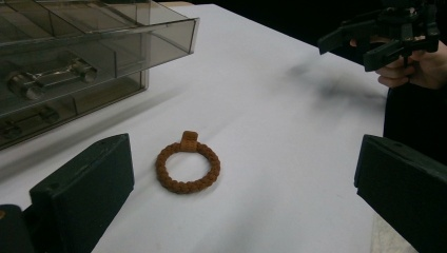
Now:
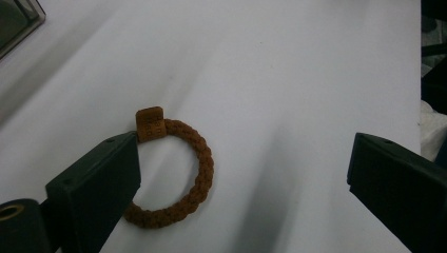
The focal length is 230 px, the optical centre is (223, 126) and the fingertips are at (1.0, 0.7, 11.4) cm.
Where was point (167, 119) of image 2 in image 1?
[198, 142]
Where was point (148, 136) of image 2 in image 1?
[186, 147]
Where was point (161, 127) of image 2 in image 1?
[194, 144]
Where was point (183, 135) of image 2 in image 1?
[206, 152]
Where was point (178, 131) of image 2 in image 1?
[203, 149]
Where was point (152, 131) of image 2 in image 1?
[188, 145]
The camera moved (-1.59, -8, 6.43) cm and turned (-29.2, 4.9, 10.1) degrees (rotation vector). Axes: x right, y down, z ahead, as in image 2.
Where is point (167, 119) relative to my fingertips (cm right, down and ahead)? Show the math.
In image 1: (198, 142)
Lens distortion: small
Corrected for the turn = (198, 142) rotated by (29.2, -4.9, -10.1) degrees = (166, 25)
Shift in y = 25 − 119 = -94 px
Pixels from centre = 25 − 126 = -101 px
Depth = (focal length × move down − pixels from centre × move ahead) / shift = (230 × (-8) − (-101) × 6.43) / (-94) = (-1840 − (-649.43)) / (-94) = -1190.57 / (-94) = 12.7 cm
Right of the camera = (x − centre x) × depth / focal length = (167 − 223) × 12.7 / 230 = -3.1 cm
Down from the camera = (y − centre y) × depth / focal length = (119 − 126) × 12.7 / 230 = -0.4 cm
Offset = (right, down, depth) − fingertips = (-3.1, -0.4, 12.7) − (1.0, 0.7, 11.4) = (-4.1, -1.1, 1.3) cm
Would the fingertips close on that exact spot? no
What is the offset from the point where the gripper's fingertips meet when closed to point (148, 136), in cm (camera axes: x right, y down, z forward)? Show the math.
In image 1: (186, 147)
Lens distortion: small
Corrected for the turn = (186, 147) rotated by (29.2, -4.9, -10.1) degrees = (155, 33)
Shift in y = 33 − 136 = -103 px
Pixels from centre = 33 − 126 = -93 px
Depth = (focal length × move down − pixels from centre × move ahead) / shift = (230 × (-8) − (-93) × 6.43) / (-103) = (-1840 − (-597.99)) / (-103) = -1242.01 / (-103) = 12.1 cm
Right of the camera = (x − centre x) × depth / focal length = (148 − 223) × 12.1 / 230 = -3.9 cm
Down from the camera = (y − centre y) × depth / focal length = (136 − 126) × 12.1 / 230 = 0.5 cm
Offset = (right, down, depth) − fingertips = (-3.9, 0.5, 12.1) − (1.0, 0.7, 11.4) = (-4.9, -0.2, 0.7) cm
Would the fingertips close on that exact spot? maybe
